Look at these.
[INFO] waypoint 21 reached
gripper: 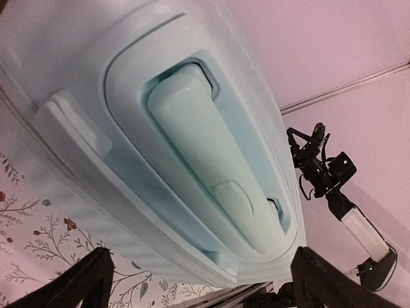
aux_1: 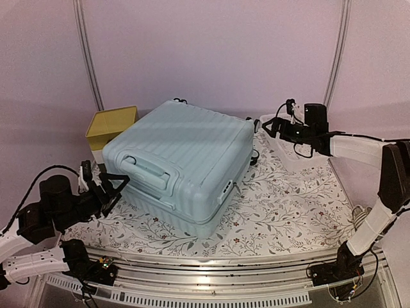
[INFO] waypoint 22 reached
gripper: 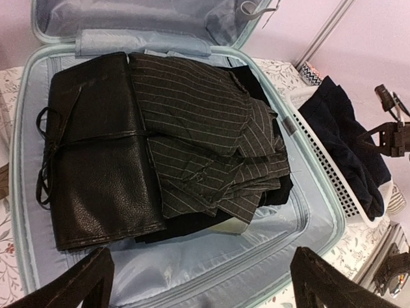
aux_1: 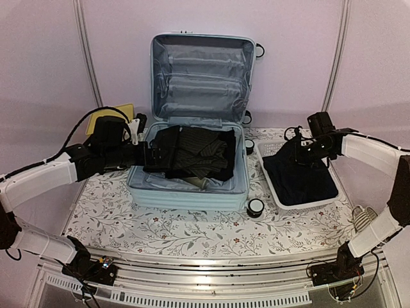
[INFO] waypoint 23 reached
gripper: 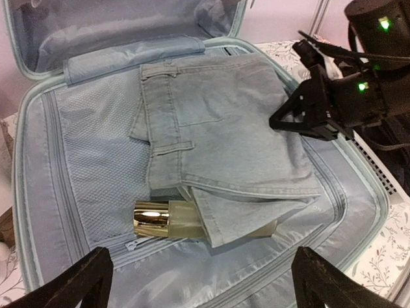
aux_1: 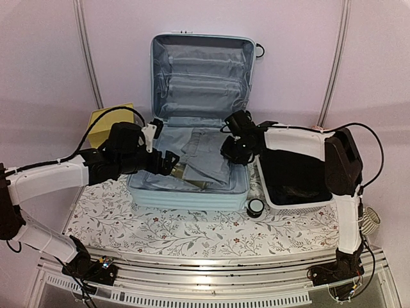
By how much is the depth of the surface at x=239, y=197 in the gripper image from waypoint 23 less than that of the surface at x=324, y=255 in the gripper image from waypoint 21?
49.7 cm
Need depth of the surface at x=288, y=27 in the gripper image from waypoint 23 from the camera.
63.5 cm
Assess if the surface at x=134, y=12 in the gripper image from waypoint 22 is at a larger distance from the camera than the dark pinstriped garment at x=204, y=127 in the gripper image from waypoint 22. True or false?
True
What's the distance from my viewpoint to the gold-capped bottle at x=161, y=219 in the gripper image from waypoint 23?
22.4 cm
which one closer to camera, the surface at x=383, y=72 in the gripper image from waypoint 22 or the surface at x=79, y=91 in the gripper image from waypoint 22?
The surface at x=79, y=91 in the gripper image from waypoint 22
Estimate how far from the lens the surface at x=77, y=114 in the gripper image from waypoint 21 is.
10.5 cm
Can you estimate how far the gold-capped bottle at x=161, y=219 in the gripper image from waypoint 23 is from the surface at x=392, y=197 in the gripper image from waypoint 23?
37.0 cm
